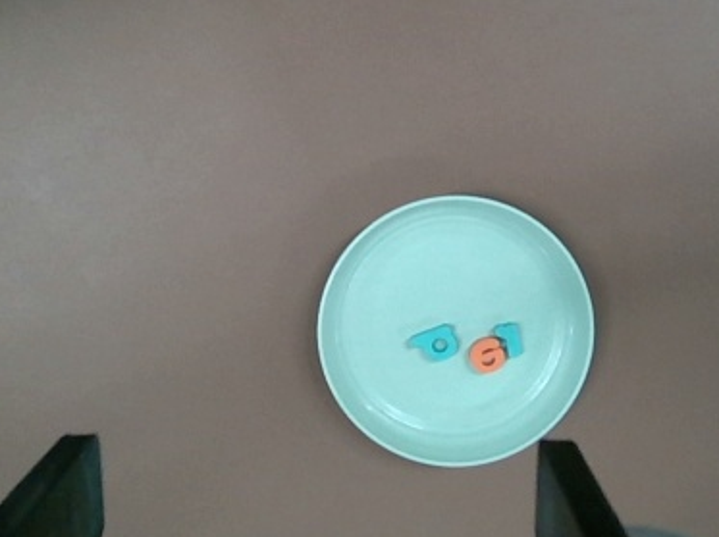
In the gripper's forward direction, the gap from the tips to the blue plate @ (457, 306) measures 0.386 m.
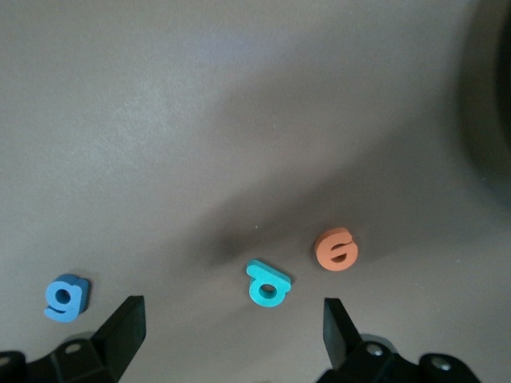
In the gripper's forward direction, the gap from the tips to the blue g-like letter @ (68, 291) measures 0.039 m.
